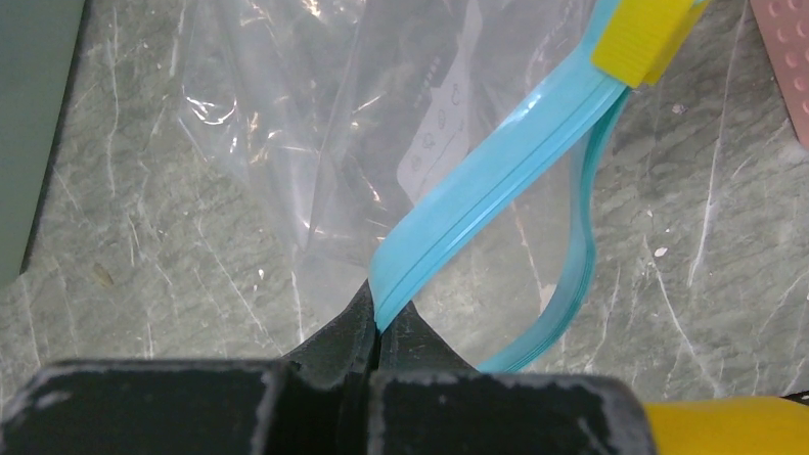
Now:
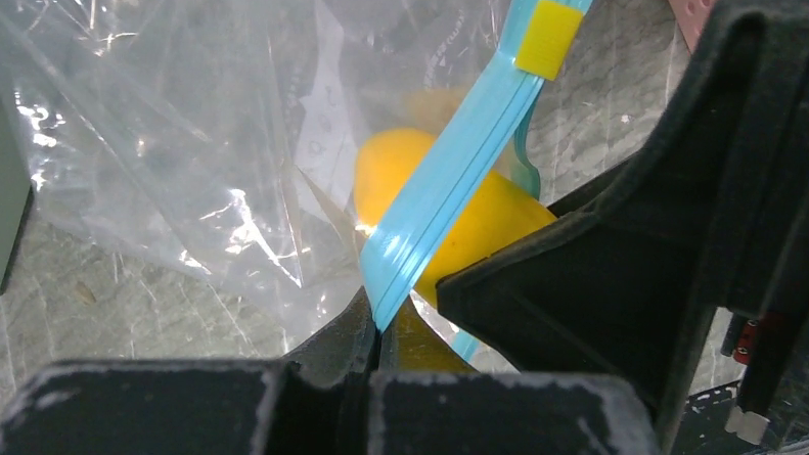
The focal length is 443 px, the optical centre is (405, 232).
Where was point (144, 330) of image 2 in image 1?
[161, 314]
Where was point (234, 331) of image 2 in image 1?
[250, 319]
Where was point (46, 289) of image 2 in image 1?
[65, 269]
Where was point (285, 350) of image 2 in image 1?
[301, 340]
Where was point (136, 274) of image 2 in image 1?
[152, 258]
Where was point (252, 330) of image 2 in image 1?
[267, 319]
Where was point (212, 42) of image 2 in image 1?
[228, 17]
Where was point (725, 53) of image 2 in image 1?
moved
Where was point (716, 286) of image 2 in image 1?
moved
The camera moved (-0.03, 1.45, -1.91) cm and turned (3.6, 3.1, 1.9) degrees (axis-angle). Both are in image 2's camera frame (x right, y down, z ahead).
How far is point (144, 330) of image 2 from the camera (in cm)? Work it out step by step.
Match in image 1: (161, 314)
Lens distortion: small
Corrected for the turn = (161, 314) rotated by (-3.6, -3.1, -1.9) degrees = (128, 355)
Parallax in y = 355 − 330 = 25 px
Pixels from centre = 355 − 232 = 123 px
Depth = (focal length × move down − pixels from centre × move ahead) ÷ parallax = (443 × 1.45 − 123 × (-1.91)) ÷ 25 = (642.35 − (-234.93)) ÷ 25 = 877.28 ÷ 25 = 35.1 cm
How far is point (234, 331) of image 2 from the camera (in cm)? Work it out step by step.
Match in image 1: (250, 319)
Lens distortion: small
Corrected for the turn = (250, 319) rotated by (-3.6, -3.1, -1.9) degrees = (224, 356)
Parallax in y = 356 − 331 = 25 px
Pixels from centre = 356 − 232 = 124 px
Depth = (focal length × move down − pixels from centre × move ahead) ÷ parallax = (443 × 1.45 − 124 × (-1.91)) ÷ 25 = (642.35 − (-236.84)) ÷ 25 = 879.19 ÷ 25 = 35.2 cm
